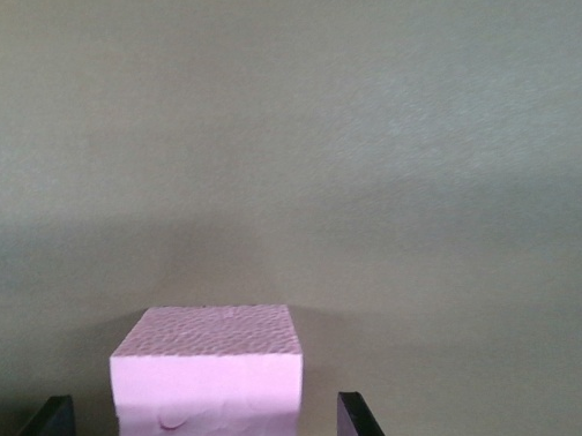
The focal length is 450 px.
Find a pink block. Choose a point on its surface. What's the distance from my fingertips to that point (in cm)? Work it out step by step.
Where the fingertips would meet: at (206, 401), depth ≈ 16.4 cm
Pink block: at (206, 378), depth ≈ 13.3 cm
Forward = object depth − fingertip depth = 13.3 − 16.4 = -3.1 cm
Right of the fingertips ≈ 0.2 cm
Down from the fingertips ≈ -1.8 cm
Total distance = √(forward² + right² + down²) = √((-3.1)² + 0.2² + (-1.8)²) = 3.6 cm
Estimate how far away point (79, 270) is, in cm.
19.2
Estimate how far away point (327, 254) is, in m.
0.190
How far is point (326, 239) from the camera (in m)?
0.190
